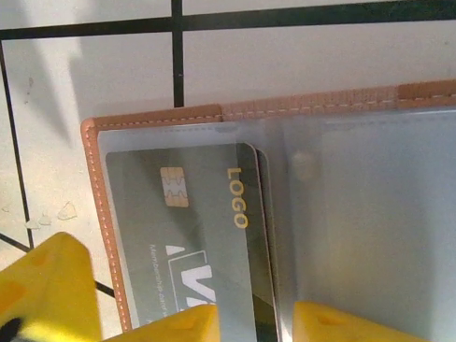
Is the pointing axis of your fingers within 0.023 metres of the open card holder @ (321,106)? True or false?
false
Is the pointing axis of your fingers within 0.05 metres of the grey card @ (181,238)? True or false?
true
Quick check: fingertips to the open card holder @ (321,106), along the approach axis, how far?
1.5 centimetres forward.
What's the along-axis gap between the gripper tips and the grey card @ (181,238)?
2.0 centimetres forward.
